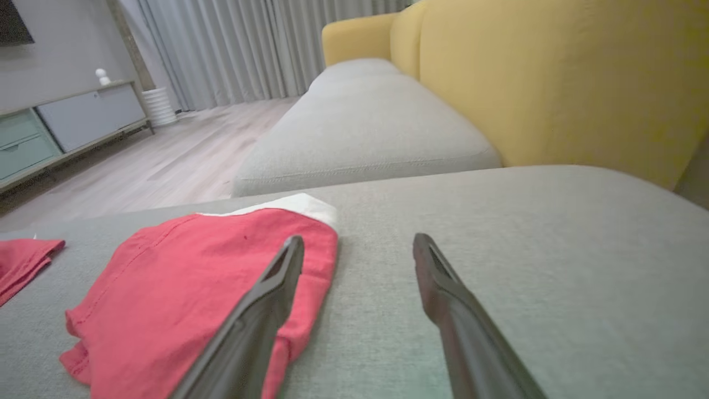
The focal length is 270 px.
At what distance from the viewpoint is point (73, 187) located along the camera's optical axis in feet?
5.361

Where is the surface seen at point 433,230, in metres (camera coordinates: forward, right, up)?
(0.252, 0.073, -0.008)

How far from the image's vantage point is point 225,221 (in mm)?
228

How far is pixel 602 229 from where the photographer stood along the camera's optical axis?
23.5cm

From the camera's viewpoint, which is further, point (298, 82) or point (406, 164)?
point (298, 82)

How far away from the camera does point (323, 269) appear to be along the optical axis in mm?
201

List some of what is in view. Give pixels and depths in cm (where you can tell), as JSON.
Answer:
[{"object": "folded garment", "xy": [183, 288], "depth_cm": 17.9}, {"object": "jersey", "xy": [22, 260]}]

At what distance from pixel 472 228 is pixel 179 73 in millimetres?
4107

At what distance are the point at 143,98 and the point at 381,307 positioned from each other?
3245 millimetres

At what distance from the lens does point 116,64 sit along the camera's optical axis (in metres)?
2.532

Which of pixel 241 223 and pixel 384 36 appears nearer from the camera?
pixel 241 223

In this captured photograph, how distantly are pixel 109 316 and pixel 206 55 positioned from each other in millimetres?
3899

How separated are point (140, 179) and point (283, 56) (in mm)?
2318

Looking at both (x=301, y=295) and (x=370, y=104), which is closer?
(x=301, y=295)

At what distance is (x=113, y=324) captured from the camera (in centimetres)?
16.4

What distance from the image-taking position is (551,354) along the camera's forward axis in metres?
0.150

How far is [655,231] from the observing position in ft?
0.748

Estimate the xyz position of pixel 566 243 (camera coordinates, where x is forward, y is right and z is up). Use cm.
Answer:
(22.3, 17.6, -1.8)
